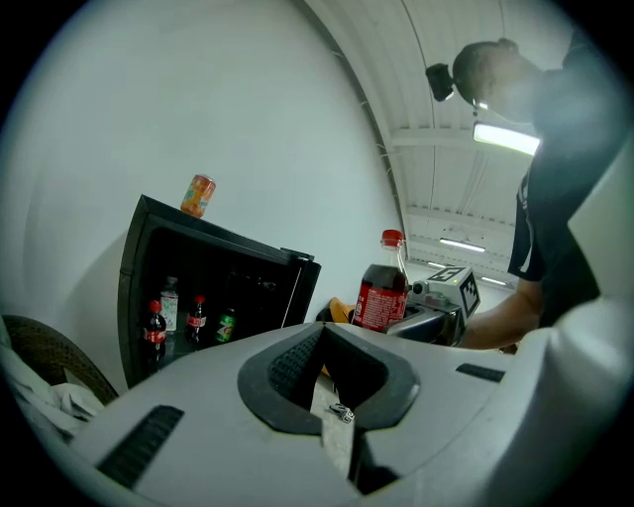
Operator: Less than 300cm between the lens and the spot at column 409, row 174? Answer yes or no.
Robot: Yes.
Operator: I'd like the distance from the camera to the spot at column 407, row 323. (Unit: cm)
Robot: 13.2cm.
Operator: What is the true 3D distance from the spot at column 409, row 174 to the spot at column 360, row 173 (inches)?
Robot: 53.1in.
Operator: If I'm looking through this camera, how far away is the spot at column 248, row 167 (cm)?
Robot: 56.7cm.
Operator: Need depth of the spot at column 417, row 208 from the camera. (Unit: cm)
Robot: 276.1cm.
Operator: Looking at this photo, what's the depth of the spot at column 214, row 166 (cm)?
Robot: 45.7cm.
